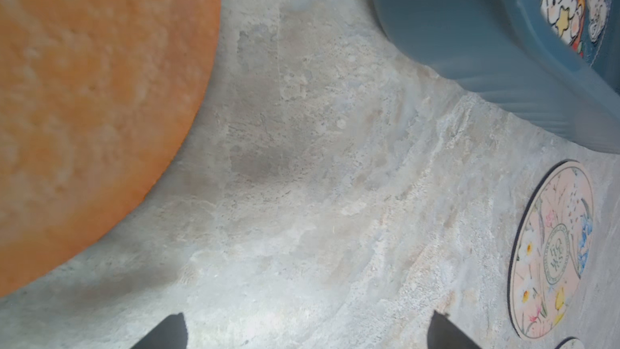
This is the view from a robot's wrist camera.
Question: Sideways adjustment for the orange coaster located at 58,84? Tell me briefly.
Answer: Should be 7.7 cm left.

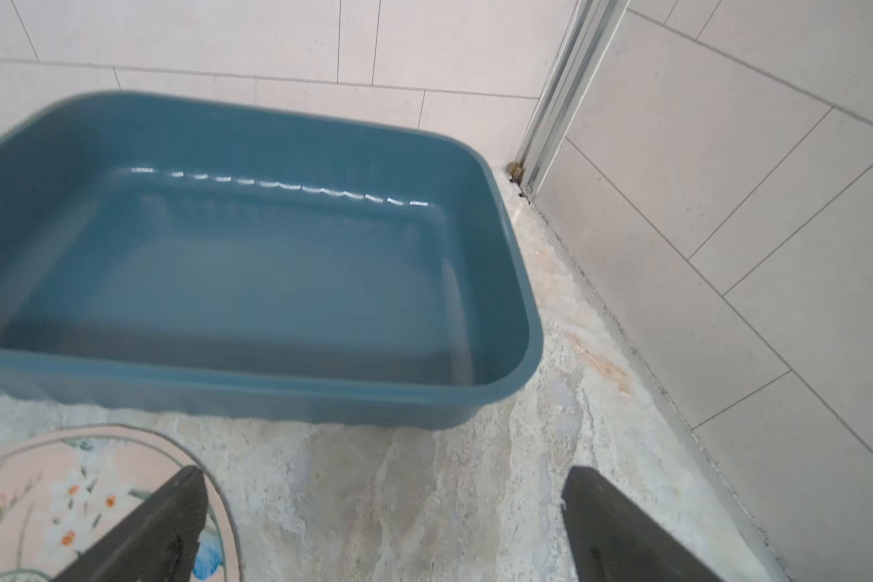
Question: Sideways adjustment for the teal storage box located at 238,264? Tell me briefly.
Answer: Should be 12.1 cm left.

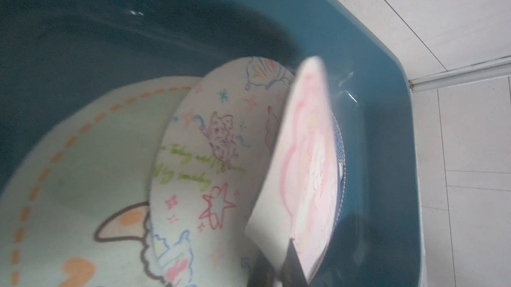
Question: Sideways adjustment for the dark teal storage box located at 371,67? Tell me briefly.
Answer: Should be 10.1 cm right.

